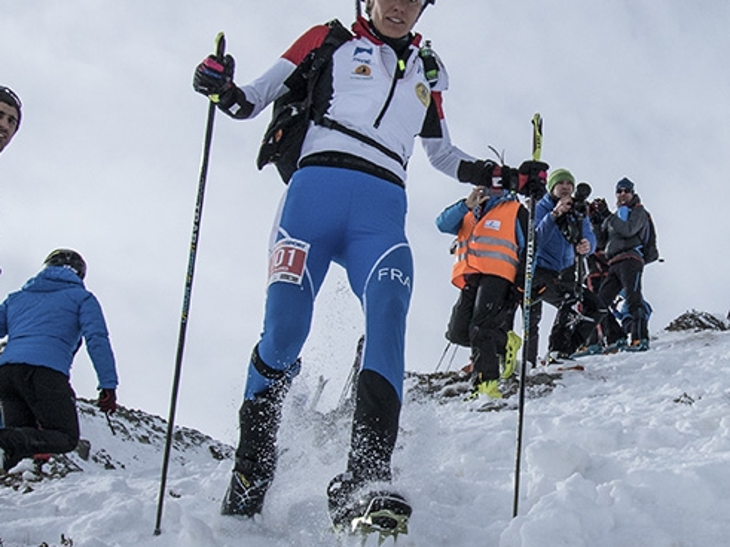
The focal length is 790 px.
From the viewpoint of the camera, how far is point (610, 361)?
944 centimetres

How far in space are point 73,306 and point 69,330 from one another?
0.68 feet

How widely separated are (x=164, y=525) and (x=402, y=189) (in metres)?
1.99

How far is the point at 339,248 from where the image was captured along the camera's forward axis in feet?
13.1

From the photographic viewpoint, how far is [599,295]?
1207cm

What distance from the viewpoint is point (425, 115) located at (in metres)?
4.58

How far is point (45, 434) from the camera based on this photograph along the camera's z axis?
6.15 m

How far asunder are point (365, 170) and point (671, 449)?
2433mm

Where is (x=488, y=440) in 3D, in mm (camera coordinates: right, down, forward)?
(823, 1116, 5503)

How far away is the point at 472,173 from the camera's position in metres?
4.64

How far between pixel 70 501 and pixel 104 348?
2350 mm

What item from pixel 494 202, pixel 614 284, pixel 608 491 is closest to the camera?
pixel 608 491

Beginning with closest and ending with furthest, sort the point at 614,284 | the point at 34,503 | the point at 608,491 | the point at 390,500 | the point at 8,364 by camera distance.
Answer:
the point at 390,500, the point at 608,491, the point at 34,503, the point at 8,364, the point at 614,284

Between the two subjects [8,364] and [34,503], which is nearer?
[34,503]

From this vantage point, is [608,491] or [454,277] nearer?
[608,491]

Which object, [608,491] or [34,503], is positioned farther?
[34,503]

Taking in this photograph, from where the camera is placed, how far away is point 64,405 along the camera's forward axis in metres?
6.29

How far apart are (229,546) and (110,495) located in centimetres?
148

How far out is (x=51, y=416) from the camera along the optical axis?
6227 mm

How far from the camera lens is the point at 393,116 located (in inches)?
165

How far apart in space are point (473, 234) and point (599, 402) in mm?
2461

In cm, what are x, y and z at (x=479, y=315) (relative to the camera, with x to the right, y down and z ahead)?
(121, 44, 858)

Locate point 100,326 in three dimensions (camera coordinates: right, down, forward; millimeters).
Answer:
(-2217, 438, 6548)
